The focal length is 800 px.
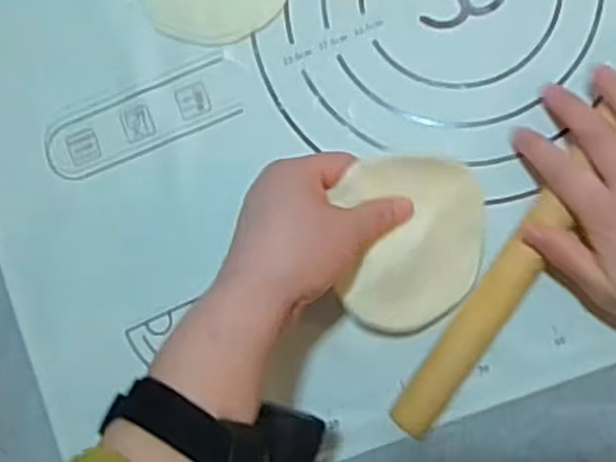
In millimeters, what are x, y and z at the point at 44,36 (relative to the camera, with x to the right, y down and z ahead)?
(-180, -133, 543)

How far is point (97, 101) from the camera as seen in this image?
53.9cm

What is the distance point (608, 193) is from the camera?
45.0cm

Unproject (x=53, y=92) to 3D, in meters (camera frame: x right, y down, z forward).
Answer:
(-0.173, -0.094, 0.540)

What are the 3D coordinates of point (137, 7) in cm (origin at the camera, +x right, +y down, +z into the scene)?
(-11.5, -15.1, 53.4)

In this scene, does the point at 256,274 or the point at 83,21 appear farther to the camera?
the point at 83,21

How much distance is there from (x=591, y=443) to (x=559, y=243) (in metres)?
0.130

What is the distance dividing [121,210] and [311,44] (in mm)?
168

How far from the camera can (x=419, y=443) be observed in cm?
50.0

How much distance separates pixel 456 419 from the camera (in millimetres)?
492

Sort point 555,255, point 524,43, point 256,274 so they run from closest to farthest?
1. point 256,274
2. point 555,255
3. point 524,43

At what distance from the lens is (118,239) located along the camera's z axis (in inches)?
21.03

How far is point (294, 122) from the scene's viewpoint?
0.518 meters

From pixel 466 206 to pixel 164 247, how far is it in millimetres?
200

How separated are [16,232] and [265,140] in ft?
0.586

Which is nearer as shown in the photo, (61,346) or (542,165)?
(542,165)

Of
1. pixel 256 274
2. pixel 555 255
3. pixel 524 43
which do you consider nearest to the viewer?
pixel 256 274

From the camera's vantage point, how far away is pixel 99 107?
53.8 cm

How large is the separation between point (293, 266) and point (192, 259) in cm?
15.5

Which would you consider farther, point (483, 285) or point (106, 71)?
point (106, 71)

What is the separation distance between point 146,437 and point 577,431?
0.276 m

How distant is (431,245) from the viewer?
0.471 meters

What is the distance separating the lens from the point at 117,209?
534 millimetres
